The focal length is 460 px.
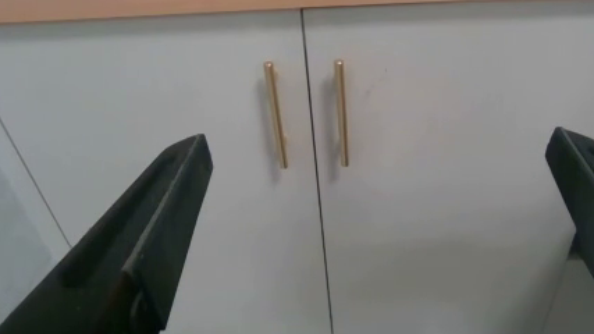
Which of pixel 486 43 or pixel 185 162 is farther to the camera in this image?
pixel 486 43

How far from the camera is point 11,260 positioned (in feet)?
2.00

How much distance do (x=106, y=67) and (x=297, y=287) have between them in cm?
40.0

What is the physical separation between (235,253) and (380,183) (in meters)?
0.23

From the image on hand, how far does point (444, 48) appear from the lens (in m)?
0.46

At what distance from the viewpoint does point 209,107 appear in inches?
20.37

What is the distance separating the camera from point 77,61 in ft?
1.63

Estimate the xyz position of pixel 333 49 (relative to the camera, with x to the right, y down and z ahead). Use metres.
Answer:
(0.038, -0.121, 0.467)

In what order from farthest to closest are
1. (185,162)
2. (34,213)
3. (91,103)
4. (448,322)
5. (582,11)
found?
1. (448,322)
2. (34,213)
3. (91,103)
4. (582,11)
5. (185,162)

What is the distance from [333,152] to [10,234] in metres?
0.41

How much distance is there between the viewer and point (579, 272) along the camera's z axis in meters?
0.66

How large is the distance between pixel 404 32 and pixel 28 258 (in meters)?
0.55

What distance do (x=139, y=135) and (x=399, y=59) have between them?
306 mm

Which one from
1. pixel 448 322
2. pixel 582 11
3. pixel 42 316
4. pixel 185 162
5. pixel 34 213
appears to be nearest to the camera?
pixel 42 316

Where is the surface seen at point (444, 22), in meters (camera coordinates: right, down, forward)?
(0.147, -0.144, 0.441)

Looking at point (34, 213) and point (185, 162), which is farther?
point (34, 213)

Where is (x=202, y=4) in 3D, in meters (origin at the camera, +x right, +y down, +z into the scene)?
(-0.088, -0.154, 0.445)

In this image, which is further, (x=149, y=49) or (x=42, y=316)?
(x=149, y=49)

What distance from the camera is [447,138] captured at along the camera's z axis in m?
0.52

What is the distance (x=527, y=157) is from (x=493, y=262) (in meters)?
0.19

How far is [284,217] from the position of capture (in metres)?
0.61

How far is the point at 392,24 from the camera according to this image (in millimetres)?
446

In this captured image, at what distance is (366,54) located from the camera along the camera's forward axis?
46.7cm
